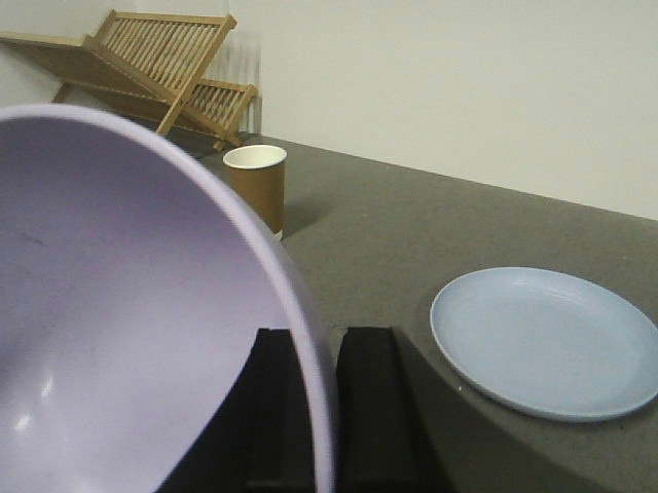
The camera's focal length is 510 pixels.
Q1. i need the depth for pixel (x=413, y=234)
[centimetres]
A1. 76.6 centimetres

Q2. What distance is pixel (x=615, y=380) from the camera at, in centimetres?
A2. 48.2 centimetres

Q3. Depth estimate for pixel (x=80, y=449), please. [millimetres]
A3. 158 millimetres

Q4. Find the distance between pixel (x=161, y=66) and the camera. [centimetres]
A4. 116.6 centimetres

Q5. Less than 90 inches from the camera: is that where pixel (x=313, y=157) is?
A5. yes

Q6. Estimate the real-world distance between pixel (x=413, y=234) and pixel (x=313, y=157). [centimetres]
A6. 38.4 centimetres

